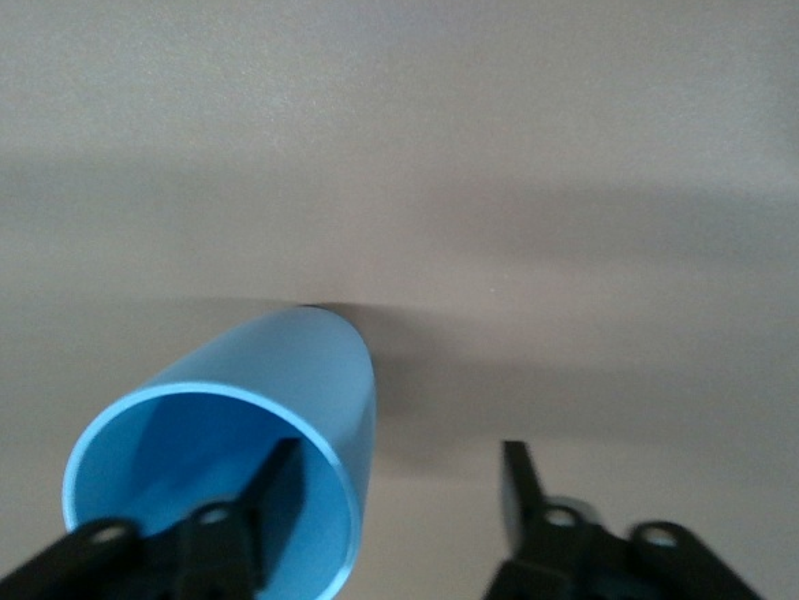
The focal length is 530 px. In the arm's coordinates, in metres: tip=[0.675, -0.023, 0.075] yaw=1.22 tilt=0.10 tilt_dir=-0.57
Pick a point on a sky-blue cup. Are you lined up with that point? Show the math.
Sky-blue cup: pixel (239, 455)
Going straight down, the gripper lands at: (418, 369)
Offset right in the picture ≈ -0.069 m
Offset up in the picture ≈ -0.019 m
Picture right, in the arm's axes = (cos(yaw), sin(yaw)) = (cos(1.22), sin(1.22)) = (0.344, 0.939)
Picture up, in the arm's axes = (-sin(yaw), cos(yaw)) = (-0.939, 0.344)
Move = offset right * picture right + offset up * picture up = -0.069 * (0.344, 0.939) + (-0.019) * (-0.939, 0.344) = (-0.006, -0.071) m
New position = tip + move = (0.675, -0.023) + (-0.006, -0.071) = (0.669, -0.094) m
Length of the move = sqrt((-0.006)^2 + (-0.071)^2) = 0.071 m
Lined up (within 0.02 m)? 0.071 >= 0.02, so no
